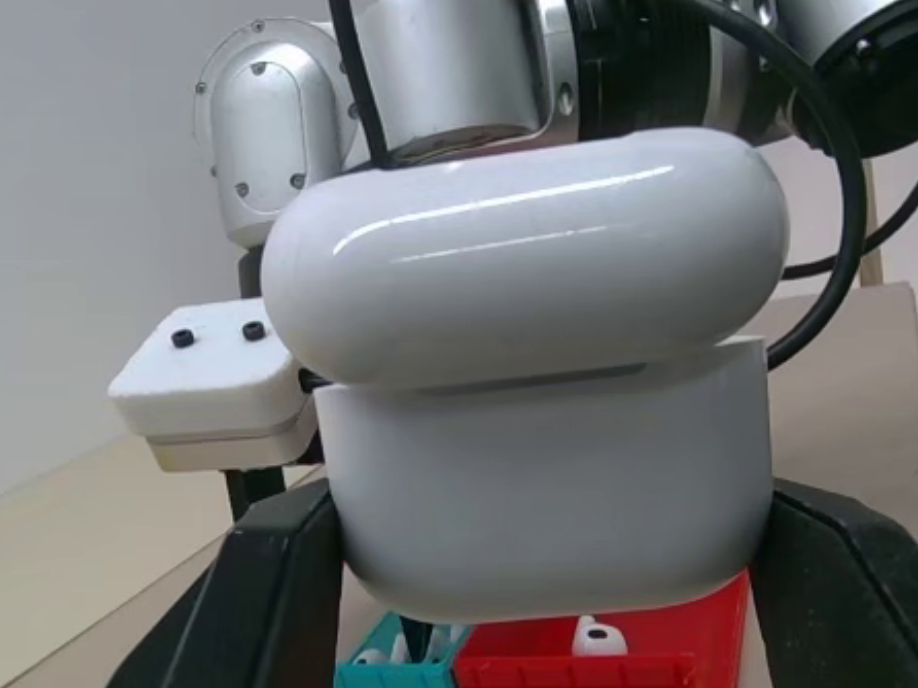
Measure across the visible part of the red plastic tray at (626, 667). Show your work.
True size ≈ 8.2 cm
Edges: (456, 662), (737, 671)
Apparent size = √((737 - 456)² + (671 - 662)²) = 281 px
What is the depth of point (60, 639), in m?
0.40
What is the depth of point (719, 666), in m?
0.24
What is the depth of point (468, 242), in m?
0.07
